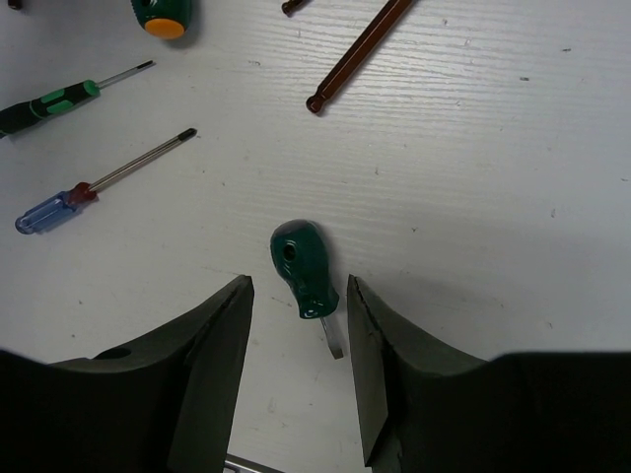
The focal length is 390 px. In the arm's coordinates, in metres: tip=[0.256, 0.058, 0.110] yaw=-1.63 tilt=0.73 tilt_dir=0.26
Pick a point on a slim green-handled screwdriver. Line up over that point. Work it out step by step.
Slim green-handled screwdriver: at (23, 115)
Spot straight below the gripper: (348, 237)
Offset right in the image ≈ -0.237 m
Offset up in the image ≈ 0.079 m
Image right, in the arm's axes = (cos(yaw), sin(yaw)) = (cos(-1.63), sin(-1.63)) = (-0.059, -0.998)
Image up, in the arm's axes = (-sin(yaw), cos(yaw)) = (0.998, -0.059)
Move = offset right × image right + offset up × image up = -0.237 × (-0.059, -0.998) + 0.079 × (0.998, -0.059) = (0.093, 0.232) m
Goal = tip + move = (0.256, 0.058) + (0.093, 0.232) = (0.349, 0.290) m
Distance to move = √(0.093² + 0.232²) = 0.250 m
Already lined up (within 0.02 m)? 0.250 ≥ 0.02, so no
